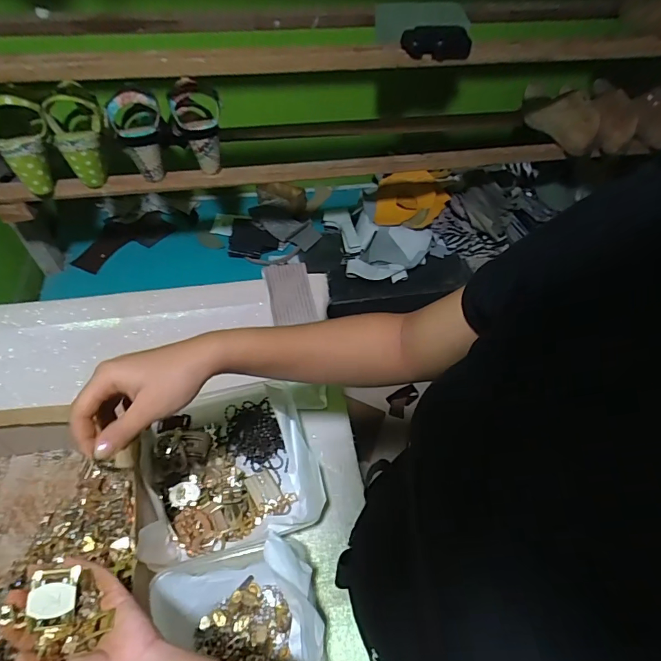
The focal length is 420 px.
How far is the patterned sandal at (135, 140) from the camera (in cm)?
69.2
